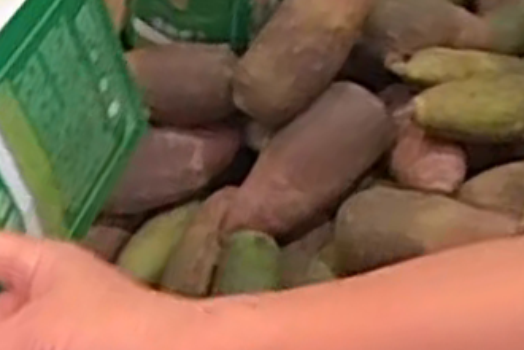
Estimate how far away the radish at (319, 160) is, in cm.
100.4
